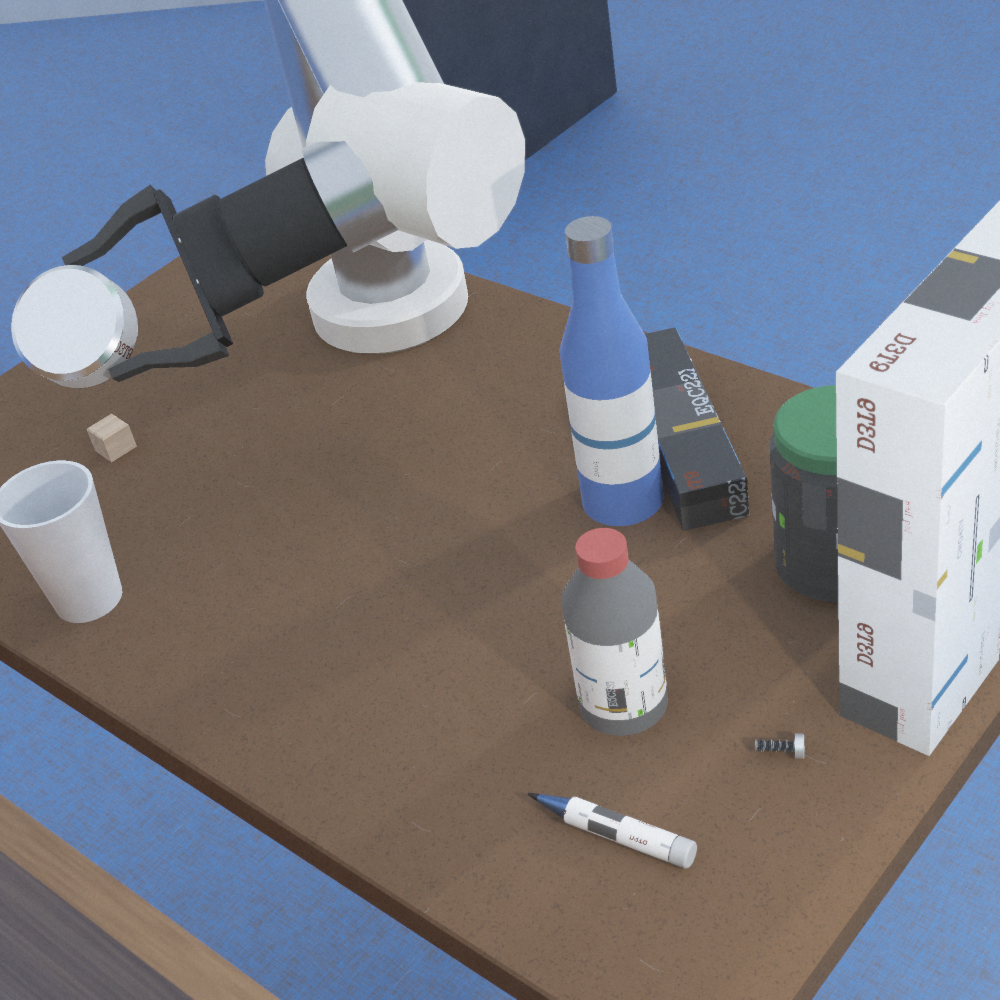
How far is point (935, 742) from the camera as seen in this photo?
0.942 m

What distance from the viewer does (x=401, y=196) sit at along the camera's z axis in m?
1.071

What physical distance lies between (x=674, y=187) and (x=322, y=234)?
6.139 ft

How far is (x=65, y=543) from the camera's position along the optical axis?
3.567 ft

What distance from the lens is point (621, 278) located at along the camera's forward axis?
2.678 meters

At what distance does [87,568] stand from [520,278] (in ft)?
5.581

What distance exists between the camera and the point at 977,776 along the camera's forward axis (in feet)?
5.892

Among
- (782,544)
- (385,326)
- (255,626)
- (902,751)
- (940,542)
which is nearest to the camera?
(940,542)

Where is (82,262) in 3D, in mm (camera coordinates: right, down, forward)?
(-305, -173, 1148)

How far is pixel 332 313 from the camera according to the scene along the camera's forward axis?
52.83 inches

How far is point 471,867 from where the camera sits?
93.0cm

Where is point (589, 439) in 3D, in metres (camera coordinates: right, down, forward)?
(0.062, -0.042, 1.091)

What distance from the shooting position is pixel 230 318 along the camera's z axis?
1.425 m

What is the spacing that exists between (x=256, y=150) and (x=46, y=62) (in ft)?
2.727

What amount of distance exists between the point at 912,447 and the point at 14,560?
0.716 m

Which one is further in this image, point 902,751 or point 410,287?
point 410,287

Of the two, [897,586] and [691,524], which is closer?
[897,586]
